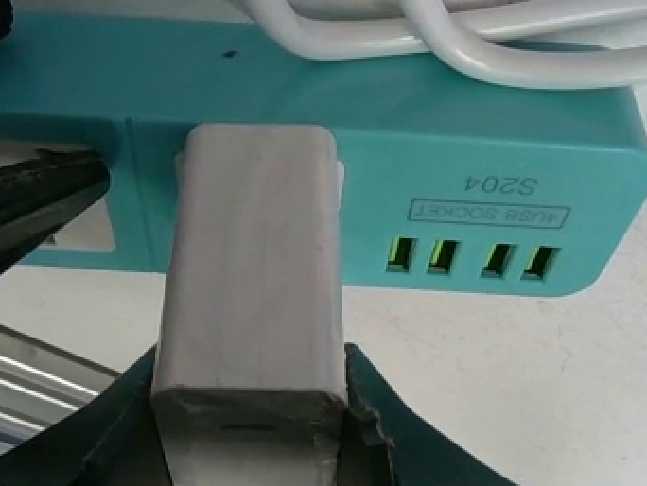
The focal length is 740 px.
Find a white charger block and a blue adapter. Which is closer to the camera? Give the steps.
White charger block: pixel (248, 392), depth ≈ 10.6 cm
Blue adapter: pixel (481, 188), depth ≈ 14.7 cm
Depths: 10.6 < 14.7
Closer: white charger block
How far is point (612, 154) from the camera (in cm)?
13.9
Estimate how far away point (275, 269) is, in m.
0.116
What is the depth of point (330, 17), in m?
0.151
